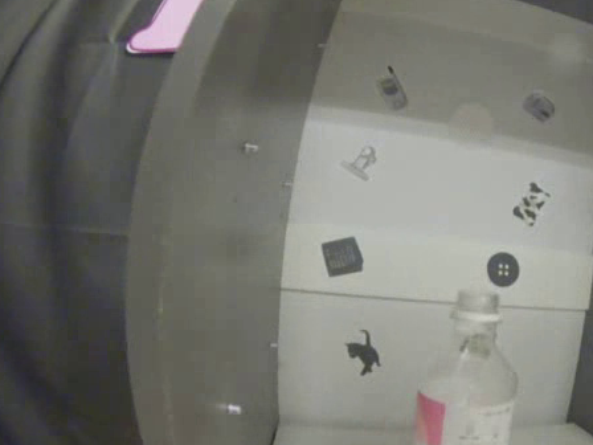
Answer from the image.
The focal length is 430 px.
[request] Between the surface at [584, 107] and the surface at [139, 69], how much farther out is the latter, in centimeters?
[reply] 32.5
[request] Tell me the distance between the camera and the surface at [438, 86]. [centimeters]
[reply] 46.8
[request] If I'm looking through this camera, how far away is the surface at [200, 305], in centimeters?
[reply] 20.2
